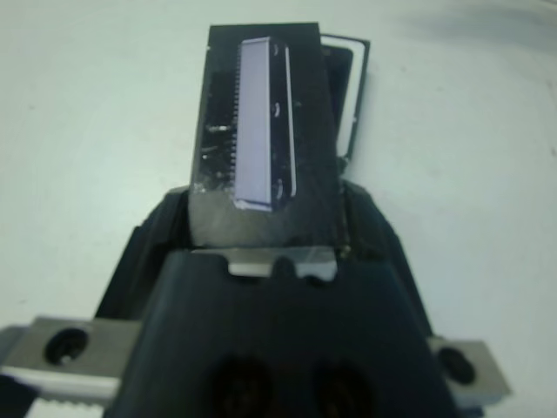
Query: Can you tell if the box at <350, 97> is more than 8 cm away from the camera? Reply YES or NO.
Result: YES
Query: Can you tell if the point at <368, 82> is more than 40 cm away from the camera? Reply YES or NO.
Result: NO
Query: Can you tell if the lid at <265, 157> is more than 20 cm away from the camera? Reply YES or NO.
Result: NO
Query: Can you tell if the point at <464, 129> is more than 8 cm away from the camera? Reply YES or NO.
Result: YES
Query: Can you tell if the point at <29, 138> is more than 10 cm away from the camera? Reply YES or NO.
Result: YES
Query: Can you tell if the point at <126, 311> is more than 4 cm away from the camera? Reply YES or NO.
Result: YES
